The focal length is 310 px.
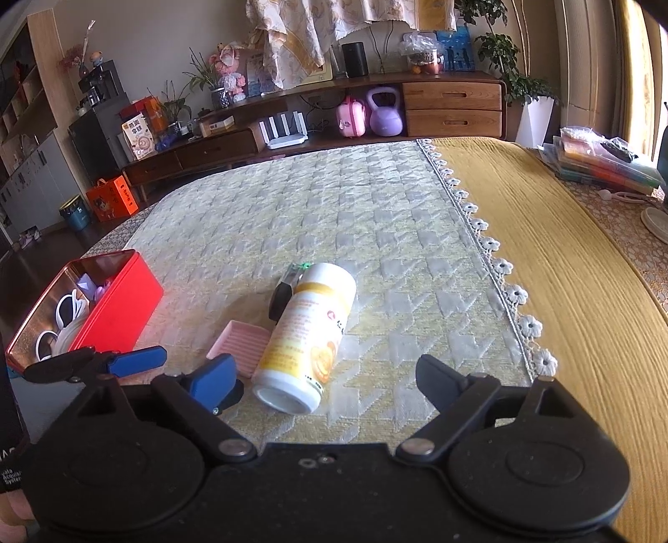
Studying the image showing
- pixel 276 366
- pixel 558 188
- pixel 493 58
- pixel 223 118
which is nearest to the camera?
pixel 276 366

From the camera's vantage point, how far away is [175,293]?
0.33 metres

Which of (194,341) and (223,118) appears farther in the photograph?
(223,118)

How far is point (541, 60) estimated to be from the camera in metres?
1.01

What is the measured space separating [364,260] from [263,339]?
0.12 m

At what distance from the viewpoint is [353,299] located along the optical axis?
24.2cm

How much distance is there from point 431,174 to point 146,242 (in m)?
0.45

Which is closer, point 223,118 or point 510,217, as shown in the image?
point 510,217

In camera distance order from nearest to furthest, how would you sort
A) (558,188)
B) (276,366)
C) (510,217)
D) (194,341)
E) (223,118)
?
(276,366) → (194,341) → (510,217) → (558,188) → (223,118)

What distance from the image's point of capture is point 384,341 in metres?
0.23

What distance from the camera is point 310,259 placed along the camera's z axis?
0.32 meters

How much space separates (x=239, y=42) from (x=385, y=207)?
1.81 m

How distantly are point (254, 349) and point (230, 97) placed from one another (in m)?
1.90

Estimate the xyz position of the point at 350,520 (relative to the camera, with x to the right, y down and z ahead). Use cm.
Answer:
(0.4, 3.7, 3.8)

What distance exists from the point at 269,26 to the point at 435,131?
3.453ft

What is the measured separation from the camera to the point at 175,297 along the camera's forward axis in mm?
320

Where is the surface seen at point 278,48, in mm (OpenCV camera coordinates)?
(-271, -1309, 1341)

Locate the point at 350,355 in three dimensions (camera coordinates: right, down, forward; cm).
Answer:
(1.7, 5.1, 22.4)

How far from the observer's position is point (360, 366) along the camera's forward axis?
8.49 inches

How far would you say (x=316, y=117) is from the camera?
171.9cm

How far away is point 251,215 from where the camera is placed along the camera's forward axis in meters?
0.42

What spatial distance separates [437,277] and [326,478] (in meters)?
0.24
